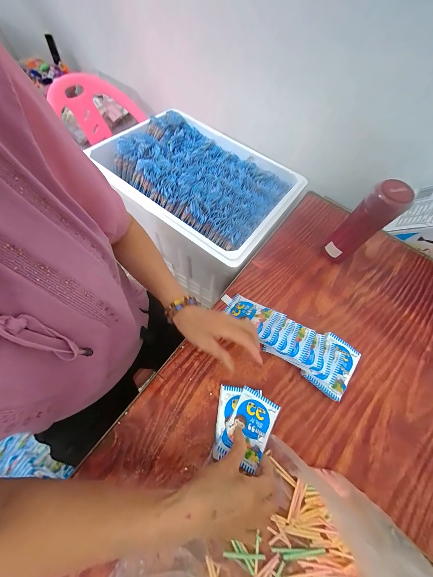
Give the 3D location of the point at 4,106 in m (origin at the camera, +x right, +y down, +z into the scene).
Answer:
(-0.147, -0.127, 0.136)

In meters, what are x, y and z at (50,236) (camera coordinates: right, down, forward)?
(-0.147, -0.046, 0.173)

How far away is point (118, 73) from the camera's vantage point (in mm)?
918

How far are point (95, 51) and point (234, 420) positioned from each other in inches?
61.04

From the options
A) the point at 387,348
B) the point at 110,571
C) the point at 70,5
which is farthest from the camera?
the point at 70,5

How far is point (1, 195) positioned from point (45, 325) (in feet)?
0.36

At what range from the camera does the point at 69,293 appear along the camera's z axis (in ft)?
0.62

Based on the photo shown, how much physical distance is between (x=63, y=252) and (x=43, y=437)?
0.46 m

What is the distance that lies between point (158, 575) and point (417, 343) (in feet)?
1.96

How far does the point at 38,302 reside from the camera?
173 mm

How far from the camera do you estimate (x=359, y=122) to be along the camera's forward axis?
16.93 inches

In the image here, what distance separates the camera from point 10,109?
139 mm

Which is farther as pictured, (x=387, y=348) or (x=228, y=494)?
(x=387, y=348)

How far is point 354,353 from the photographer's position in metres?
0.38

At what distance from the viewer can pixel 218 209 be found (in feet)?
1.79

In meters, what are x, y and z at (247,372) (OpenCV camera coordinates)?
(0.059, 0.162, 0.378)

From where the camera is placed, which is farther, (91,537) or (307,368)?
(307,368)

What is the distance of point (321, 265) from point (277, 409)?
33.9cm

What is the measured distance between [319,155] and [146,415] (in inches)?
33.94

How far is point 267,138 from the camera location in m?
0.73

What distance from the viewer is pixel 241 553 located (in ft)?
0.91

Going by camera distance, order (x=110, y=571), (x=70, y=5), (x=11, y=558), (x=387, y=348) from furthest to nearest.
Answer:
(x=70, y=5) → (x=387, y=348) → (x=110, y=571) → (x=11, y=558)

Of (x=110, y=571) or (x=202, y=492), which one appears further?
(x=110, y=571)
